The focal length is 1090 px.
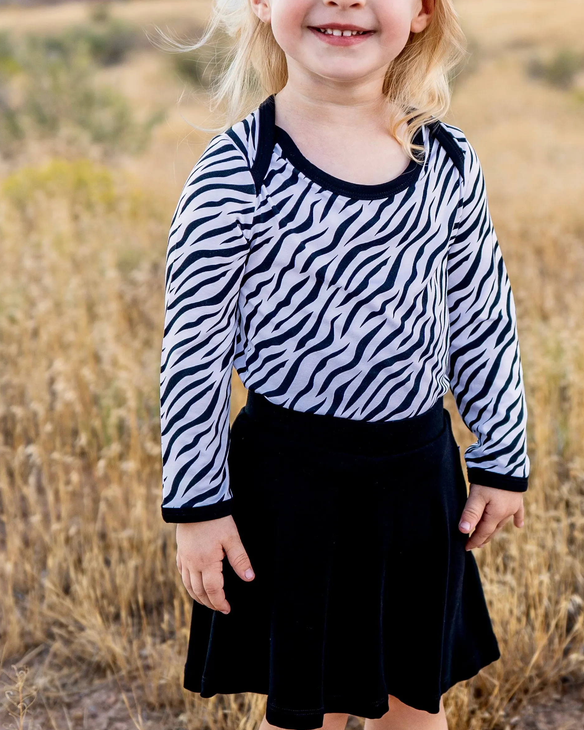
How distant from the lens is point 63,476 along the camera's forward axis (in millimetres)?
3543

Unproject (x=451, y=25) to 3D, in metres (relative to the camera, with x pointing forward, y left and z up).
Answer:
(1.83, -0.27, 0.58)

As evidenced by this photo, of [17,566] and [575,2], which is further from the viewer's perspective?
[575,2]

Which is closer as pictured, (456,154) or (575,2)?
(456,154)

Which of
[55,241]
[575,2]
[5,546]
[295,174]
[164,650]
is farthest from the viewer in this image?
[575,2]

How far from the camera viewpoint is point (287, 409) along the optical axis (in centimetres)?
171

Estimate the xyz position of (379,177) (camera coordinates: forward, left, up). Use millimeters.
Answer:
(1714, -140, 299)

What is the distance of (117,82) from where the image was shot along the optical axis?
515 inches

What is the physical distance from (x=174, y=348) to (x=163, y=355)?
0.02 metres

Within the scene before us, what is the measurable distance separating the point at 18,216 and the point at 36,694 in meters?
3.46

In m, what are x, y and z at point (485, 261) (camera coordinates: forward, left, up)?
(1.83, -0.33, 0.18)

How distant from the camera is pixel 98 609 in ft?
9.72

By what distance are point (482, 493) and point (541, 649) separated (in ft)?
3.31

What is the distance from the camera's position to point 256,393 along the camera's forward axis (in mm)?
1738

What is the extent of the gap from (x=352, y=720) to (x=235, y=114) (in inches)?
65.5

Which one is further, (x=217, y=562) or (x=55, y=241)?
(x=55, y=241)

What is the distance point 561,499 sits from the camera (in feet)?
10.7

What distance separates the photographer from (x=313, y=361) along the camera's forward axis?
66.0 inches

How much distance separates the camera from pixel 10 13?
2517 cm

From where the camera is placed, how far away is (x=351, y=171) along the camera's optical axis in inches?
66.8

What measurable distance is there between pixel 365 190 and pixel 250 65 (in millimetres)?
415

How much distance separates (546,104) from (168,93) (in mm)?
4709

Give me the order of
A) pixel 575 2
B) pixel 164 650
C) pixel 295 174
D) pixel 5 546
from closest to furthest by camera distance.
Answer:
pixel 295 174 → pixel 164 650 → pixel 5 546 → pixel 575 2
